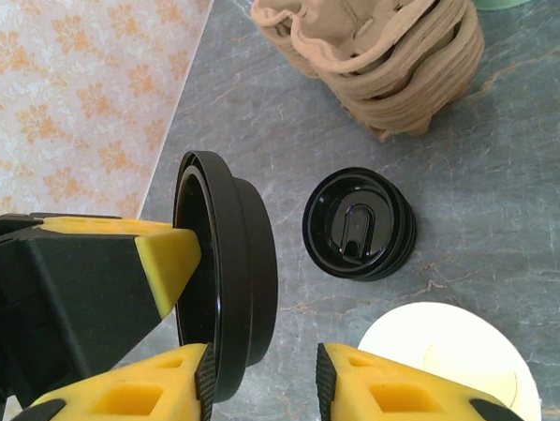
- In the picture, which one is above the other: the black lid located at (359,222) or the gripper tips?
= the black lid located at (359,222)
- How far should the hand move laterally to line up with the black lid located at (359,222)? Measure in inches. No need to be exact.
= right 3
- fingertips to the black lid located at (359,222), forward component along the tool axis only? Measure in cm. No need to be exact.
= 21
